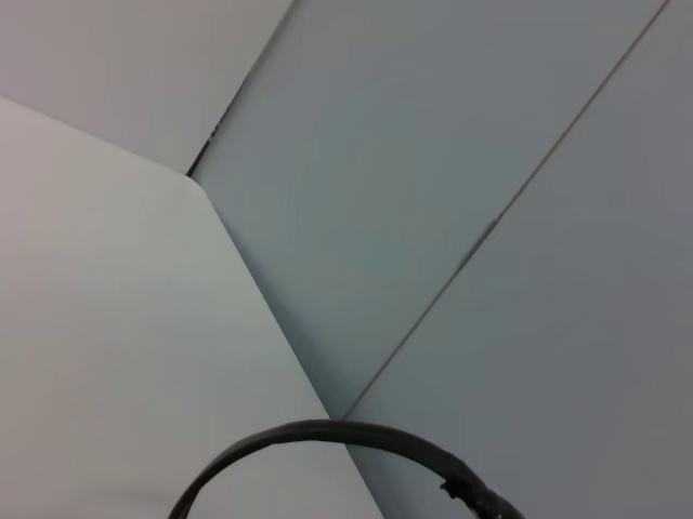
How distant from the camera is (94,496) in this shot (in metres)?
0.32

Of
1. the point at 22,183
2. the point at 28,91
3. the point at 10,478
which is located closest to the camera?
the point at 10,478

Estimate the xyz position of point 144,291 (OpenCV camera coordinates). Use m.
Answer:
(-0.161, 0.023, 0.507)

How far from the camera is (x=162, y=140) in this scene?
74.7 cm

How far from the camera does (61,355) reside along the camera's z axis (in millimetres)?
390

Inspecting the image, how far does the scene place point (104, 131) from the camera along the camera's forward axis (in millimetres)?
709

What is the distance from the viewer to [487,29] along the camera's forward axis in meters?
0.53

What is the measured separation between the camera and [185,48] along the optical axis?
2.291ft

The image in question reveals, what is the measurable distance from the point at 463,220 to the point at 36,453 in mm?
328

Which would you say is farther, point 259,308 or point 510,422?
point 259,308

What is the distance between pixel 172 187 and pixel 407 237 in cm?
31.0

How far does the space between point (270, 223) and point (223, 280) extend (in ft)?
0.32

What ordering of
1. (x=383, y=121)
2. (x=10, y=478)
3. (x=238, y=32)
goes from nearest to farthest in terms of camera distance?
(x=10, y=478) < (x=383, y=121) < (x=238, y=32)

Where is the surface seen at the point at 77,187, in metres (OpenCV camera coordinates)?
(-0.243, -0.065, 0.582)

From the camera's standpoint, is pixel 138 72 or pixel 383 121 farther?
pixel 138 72

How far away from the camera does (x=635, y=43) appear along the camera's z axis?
0.44 m

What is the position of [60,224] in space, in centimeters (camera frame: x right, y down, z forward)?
(-22.8, -2.9, 51.2)

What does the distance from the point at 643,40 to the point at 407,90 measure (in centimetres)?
20.3

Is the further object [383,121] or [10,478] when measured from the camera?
[383,121]

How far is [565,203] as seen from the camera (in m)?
0.45

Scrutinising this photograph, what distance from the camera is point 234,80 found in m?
0.74

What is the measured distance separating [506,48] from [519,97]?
0.156 feet

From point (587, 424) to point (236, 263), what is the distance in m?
0.38
